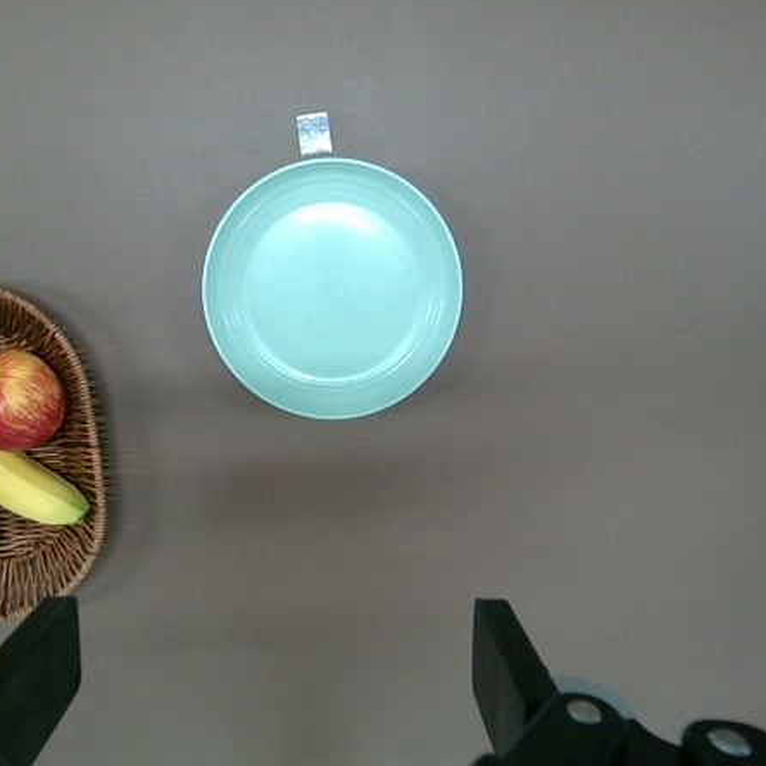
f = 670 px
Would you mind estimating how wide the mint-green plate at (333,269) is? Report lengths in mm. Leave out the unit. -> 197
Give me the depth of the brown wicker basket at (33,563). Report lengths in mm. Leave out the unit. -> 561
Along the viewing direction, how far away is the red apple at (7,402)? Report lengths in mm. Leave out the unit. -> 480
